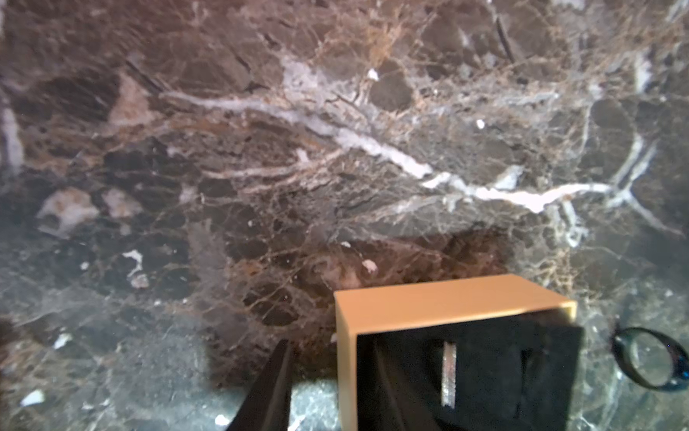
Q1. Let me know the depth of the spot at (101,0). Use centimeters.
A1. 7.0 cm

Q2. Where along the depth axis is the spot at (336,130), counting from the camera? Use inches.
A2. 3.6 in

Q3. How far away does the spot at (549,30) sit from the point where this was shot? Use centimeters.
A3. 10.6 cm

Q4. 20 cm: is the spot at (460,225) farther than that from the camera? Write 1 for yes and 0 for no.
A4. 0

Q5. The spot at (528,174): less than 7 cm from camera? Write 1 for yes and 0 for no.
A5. 0

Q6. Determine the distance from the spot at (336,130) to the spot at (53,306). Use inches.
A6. 4.2 in

